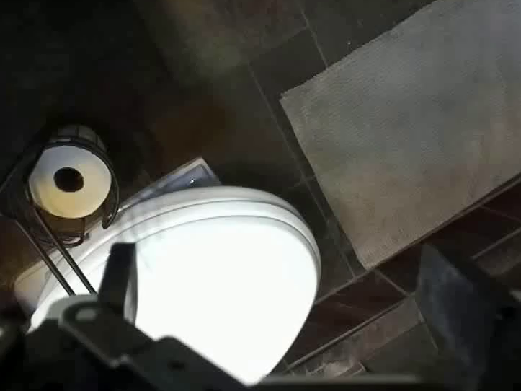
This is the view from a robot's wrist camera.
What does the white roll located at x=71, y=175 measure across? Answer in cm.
About 12 cm.
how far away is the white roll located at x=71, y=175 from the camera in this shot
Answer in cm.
About 88 cm.
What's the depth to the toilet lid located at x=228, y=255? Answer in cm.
About 80 cm.
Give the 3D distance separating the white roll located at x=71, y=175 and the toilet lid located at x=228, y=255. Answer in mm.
About 291 mm.
